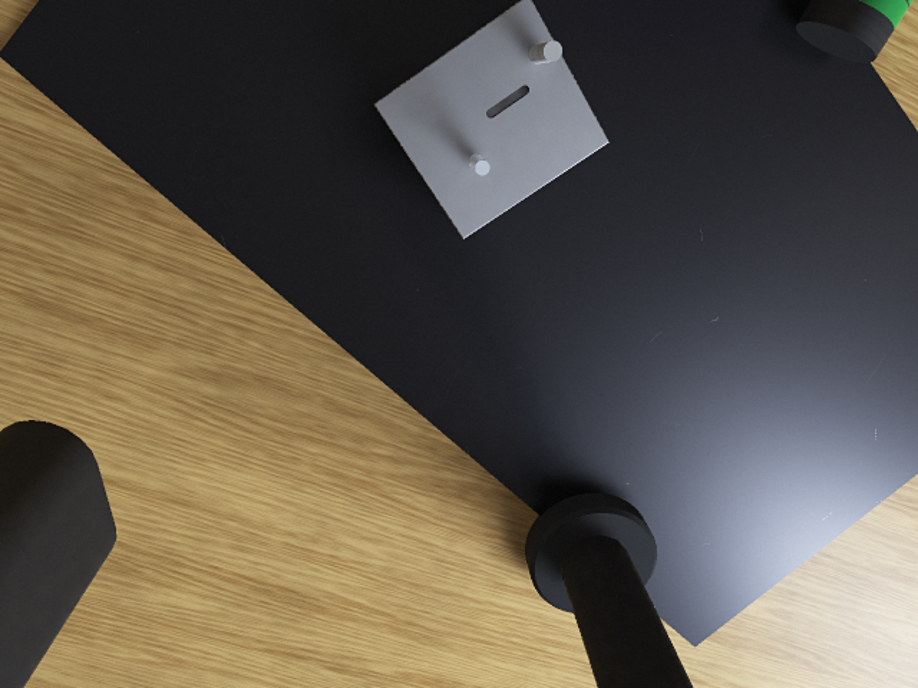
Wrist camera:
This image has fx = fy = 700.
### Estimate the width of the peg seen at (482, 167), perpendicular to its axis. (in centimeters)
0.7 cm.

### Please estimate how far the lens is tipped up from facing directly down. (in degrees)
21 degrees.

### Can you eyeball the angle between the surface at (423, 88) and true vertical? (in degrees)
90 degrees.

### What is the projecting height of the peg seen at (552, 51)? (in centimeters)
3.9 cm.

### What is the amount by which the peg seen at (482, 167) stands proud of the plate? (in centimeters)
3.2 cm.

